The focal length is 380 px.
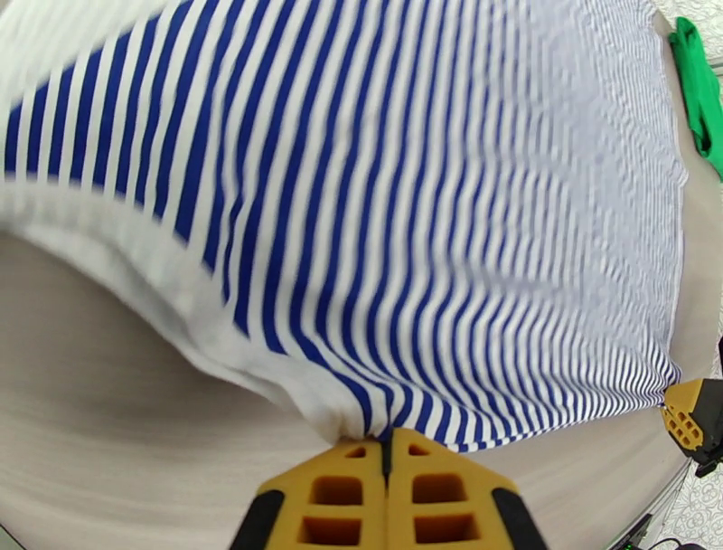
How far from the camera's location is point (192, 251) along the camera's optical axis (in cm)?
10.6

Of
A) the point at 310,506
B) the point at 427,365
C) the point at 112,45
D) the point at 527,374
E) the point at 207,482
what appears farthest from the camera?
the point at 527,374

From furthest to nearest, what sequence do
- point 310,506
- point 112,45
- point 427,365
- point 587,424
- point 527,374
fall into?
point 587,424, point 527,374, point 427,365, point 112,45, point 310,506

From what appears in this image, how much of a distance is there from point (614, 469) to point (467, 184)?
28.9 centimetres

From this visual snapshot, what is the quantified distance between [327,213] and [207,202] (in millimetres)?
40

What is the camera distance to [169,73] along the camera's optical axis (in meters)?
0.095

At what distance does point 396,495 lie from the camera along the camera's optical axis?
0.060 metres

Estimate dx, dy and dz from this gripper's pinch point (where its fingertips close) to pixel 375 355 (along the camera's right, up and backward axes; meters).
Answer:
(-0.001, 0.017, -0.045)

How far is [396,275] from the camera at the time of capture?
0.451 feet

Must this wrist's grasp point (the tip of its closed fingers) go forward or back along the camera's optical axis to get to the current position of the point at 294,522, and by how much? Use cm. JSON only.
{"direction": "back", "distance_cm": 3.8}

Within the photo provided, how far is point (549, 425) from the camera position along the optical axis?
18.4cm

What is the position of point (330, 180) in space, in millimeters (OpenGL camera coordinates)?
(-14, 29, -124)

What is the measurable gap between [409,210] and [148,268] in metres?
0.092

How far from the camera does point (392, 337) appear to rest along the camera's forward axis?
0.451 ft

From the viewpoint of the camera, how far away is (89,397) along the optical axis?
9.0 centimetres

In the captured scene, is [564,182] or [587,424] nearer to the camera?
[564,182]

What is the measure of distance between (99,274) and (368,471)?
9.4cm

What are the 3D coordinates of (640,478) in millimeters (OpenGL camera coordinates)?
(304, -237, -288)

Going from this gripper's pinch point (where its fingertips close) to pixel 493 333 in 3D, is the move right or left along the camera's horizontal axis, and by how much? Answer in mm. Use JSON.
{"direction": "right", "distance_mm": 51}

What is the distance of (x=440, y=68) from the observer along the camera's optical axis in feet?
0.460

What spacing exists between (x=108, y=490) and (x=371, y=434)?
10.2 centimetres

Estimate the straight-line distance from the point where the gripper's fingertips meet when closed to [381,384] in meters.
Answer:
0.044

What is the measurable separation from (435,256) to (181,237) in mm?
91

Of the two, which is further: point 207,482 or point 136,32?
point 207,482

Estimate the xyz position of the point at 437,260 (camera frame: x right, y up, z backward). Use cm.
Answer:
(2.5, 0.3, -14.4)

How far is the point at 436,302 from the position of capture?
14.5cm

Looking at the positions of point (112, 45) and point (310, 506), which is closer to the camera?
point (310, 506)
